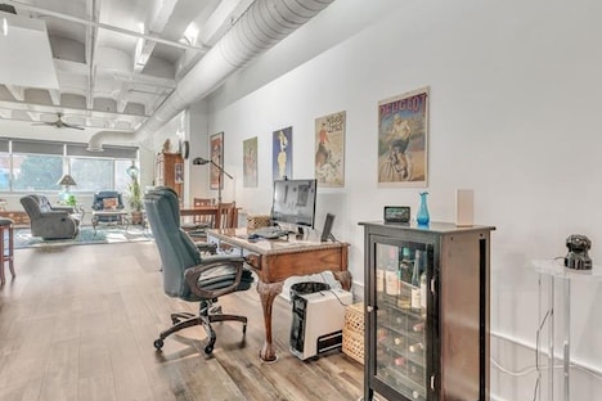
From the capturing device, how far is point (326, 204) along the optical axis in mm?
3176

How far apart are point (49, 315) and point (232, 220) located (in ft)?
6.99

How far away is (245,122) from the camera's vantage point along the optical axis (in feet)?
15.6

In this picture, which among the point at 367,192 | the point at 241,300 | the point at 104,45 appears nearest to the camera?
the point at 367,192

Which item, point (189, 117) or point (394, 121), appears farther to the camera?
point (189, 117)

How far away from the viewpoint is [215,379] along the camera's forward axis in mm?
2229

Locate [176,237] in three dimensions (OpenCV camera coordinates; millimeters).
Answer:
(-846, 256, 2507)

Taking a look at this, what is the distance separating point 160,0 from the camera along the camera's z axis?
3.67 metres

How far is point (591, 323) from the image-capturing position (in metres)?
1.47

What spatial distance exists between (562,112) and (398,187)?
103cm

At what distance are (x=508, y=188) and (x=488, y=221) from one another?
0.66ft

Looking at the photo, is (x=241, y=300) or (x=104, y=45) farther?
(x=104, y=45)

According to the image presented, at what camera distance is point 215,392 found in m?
2.08

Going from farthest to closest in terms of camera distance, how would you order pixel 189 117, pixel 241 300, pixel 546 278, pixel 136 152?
1. pixel 136 152
2. pixel 189 117
3. pixel 241 300
4. pixel 546 278

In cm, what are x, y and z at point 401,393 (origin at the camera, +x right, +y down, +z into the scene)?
(51, 97, 175)

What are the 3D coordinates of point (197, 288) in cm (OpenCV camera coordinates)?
(-72, 62, 253)

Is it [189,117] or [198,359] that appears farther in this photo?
[189,117]

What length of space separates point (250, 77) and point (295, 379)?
367cm

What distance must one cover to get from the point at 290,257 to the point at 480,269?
4.12 ft

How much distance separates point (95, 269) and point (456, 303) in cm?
517

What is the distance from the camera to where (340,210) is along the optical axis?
9.81 ft

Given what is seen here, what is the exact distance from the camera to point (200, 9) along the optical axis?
3.97m

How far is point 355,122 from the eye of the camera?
9.18 feet
